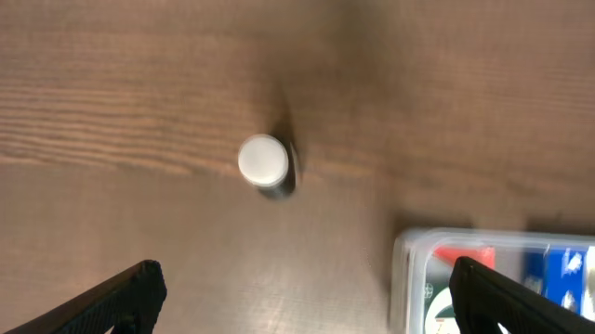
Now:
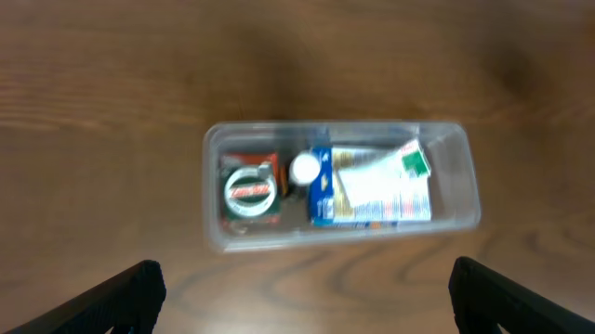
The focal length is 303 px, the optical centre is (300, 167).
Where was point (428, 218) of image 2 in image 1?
out of view
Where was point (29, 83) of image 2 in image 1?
[163, 109]
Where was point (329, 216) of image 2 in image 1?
out of view
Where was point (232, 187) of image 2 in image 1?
[436, 319]
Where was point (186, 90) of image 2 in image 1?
[351, 127]
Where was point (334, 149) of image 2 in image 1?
[589, 254]
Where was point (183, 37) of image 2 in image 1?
[352, 46]
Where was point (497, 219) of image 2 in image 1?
out of view
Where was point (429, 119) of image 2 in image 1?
out of view
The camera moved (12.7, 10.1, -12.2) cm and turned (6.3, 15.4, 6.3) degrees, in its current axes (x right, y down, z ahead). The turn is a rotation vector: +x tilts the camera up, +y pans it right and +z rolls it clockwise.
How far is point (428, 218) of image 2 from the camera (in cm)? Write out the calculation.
Match in image 1: out of view, so can't triangulate
Estimated depth ≈ 42.3 cm
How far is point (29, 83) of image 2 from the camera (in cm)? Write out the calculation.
Match in image 1: (163, 109)
Lens distortion: small
Corrected for the turn = (163, 109) rotated by (-6.3, -15.4, -6.3) degrees = (46, 158)
Disparity in y = 158 − 83 = 75 px
Pixels from centre = 158 − 167 = -9 px
Depth = (focal length × move down − pixels from centre × move ahead) / disparity = (303 × 10.1 − (-9) × (-12.2)) / 75 = (3060.3 − 109.8) / 75 = 2950.5 / 75 = 39.3 cm
